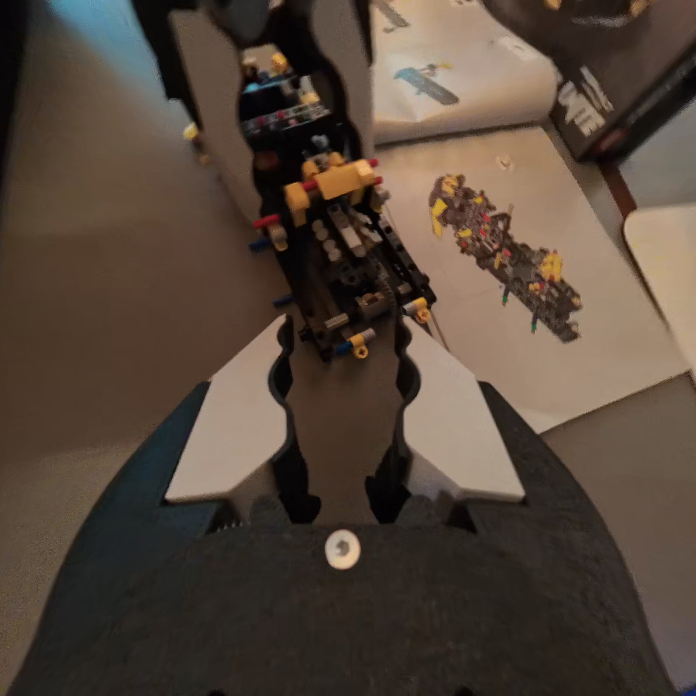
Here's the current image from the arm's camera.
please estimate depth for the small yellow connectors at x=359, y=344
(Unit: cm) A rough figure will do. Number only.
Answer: 18
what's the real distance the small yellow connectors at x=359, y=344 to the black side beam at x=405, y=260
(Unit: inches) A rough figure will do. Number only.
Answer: 3
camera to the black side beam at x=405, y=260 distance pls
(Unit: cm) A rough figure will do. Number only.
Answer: 20
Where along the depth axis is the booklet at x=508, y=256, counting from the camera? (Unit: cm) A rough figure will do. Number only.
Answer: 24
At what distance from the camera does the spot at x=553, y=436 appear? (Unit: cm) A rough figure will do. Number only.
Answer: 20
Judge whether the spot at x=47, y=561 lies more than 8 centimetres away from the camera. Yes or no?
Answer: yes
